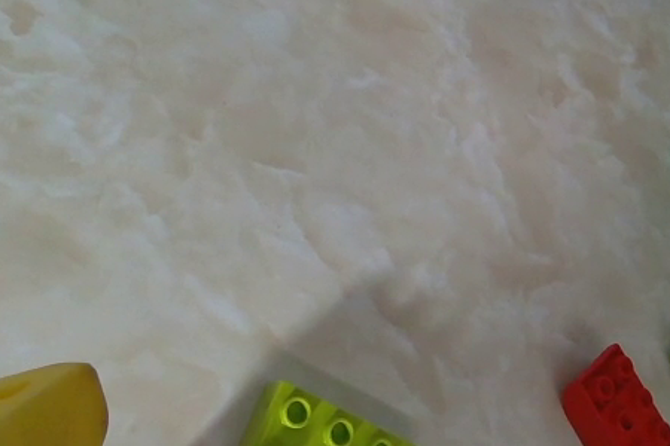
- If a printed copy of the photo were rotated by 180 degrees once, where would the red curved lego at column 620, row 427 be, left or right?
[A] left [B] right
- A
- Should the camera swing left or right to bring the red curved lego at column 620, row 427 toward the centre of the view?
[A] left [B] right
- B
